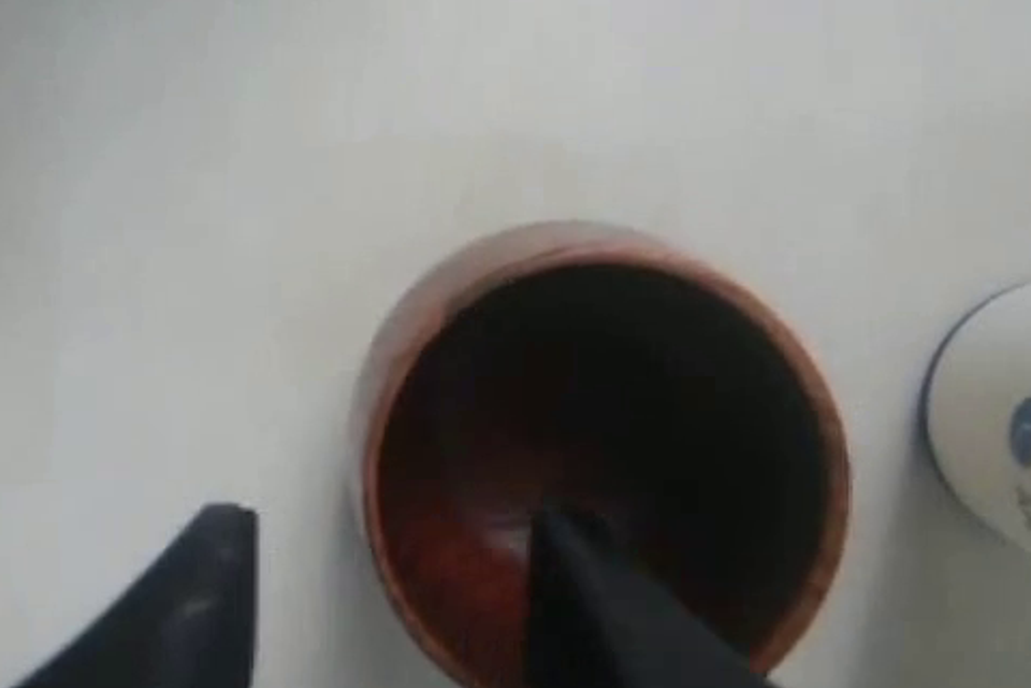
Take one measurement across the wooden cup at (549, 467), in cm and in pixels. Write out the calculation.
Physical span ~ 6.7 cm
Edges: (354, 505), (837, 411)
Span in pixels = sqrt((837 - 354)**2 + (505 - 411)**2) = 492 px
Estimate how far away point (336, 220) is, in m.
0.223
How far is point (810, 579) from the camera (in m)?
0.145
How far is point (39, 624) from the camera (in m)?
0.226
